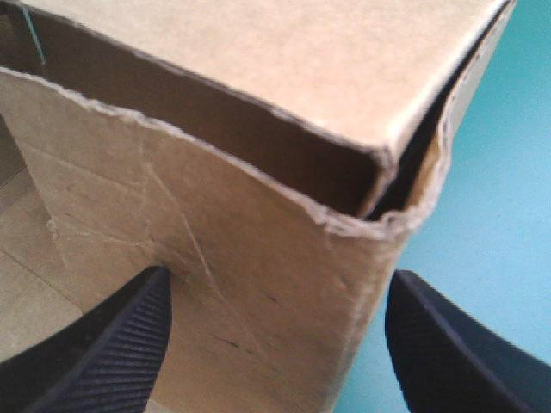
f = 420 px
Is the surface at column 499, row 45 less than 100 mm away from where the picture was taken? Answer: no
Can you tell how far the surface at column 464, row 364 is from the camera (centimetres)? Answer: 7.8
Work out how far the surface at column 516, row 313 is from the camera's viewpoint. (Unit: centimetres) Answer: 24.3
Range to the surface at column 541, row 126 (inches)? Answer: 11.6
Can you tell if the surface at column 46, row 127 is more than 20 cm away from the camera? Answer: no
